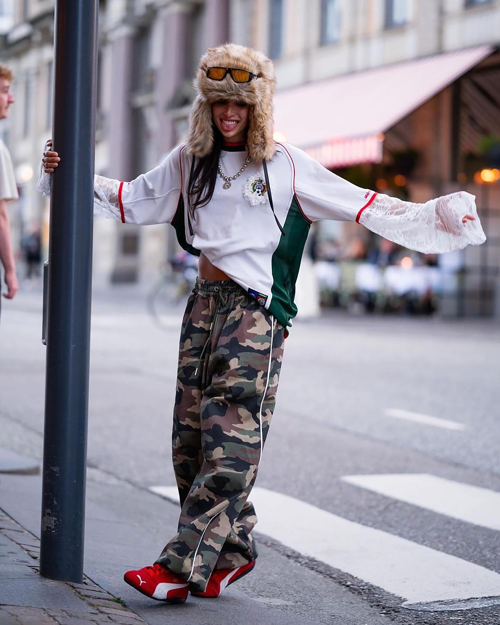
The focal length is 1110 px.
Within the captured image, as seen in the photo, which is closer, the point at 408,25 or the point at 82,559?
the point at 82,559

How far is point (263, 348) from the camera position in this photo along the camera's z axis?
369 centimetres

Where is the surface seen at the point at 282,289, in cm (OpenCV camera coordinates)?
(11, -8, 378)

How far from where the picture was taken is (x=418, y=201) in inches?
977

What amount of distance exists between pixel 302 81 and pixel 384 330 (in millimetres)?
10753

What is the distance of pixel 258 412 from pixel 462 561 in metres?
1.42

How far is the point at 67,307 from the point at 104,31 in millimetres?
36096

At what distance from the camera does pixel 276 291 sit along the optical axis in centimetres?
376

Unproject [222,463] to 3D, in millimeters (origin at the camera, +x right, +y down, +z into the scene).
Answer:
(-90, 492, 3619)

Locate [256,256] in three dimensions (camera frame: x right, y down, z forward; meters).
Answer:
(0.02, -0.19, 3.73)

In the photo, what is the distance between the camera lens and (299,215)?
3.82 metres

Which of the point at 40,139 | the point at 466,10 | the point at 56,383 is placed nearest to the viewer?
the point at 56,383

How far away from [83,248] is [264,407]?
80 centimetres

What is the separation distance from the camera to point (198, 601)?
371 centimetres

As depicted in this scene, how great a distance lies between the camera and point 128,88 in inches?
1427

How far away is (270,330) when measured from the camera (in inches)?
147

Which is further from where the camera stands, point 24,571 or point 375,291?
point 375,291

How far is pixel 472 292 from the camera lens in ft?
71.2

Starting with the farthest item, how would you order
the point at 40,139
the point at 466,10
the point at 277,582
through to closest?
the point at 40,139
the point at 466,10
the point at 277,582

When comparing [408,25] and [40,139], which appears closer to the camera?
[408,25]

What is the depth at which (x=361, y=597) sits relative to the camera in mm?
4129

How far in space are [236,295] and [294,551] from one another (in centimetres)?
153

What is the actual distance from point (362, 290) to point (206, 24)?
1187 cm
